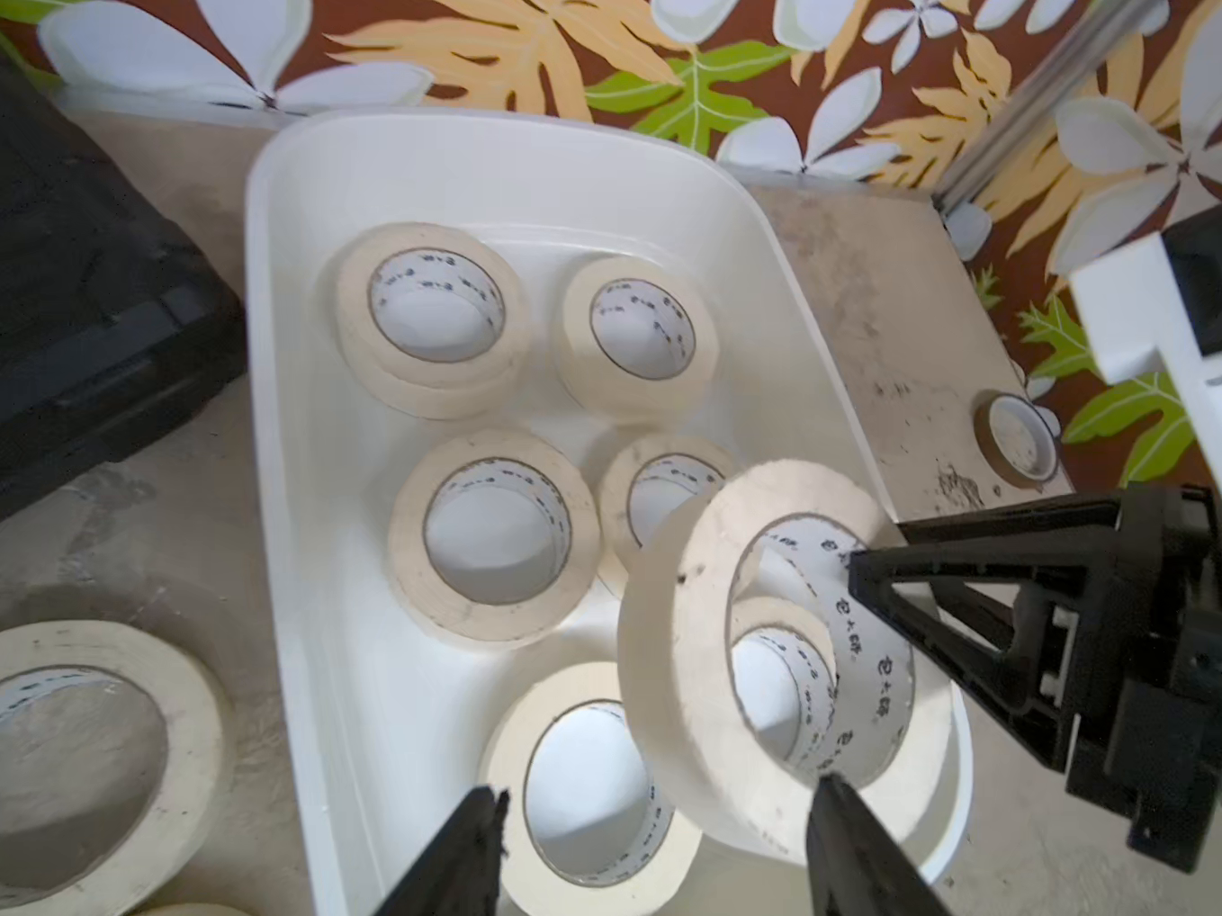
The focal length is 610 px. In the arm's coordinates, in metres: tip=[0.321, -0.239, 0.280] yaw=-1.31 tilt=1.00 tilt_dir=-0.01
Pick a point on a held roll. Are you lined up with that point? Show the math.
Held roll: pixel (691, 658)
Going straight down, the gripper lands at: (474, 815)
Error right in the picture: about 0.029 m
Error up in the picture: about 0.036 m
Picture right, in the arm's axes = (cos(yaw), sin(yaw)) = (cos(-1.31), sin(-1.31)) = (0.258, -0.966)
Picture up, in the arm's axes = (-sin(yaw), cos(yaw)) = (0.966, 0.258)
Move = error right * picture right + error up * picture up = 0.029 * (0.258, -0.966) + 0.036 * (0.966, 0.258) = (0.042, -0.019) m
Goal = tip + move = (0.321, -0.239) + (0.042, -0.019) = (0.363, -0.258) m
Length of the move = sqrt(0.042^2 + (-0.019)^2) = 0.046 m
Lined up (within 0.02 m)? 0.046 >= 0.02, so no
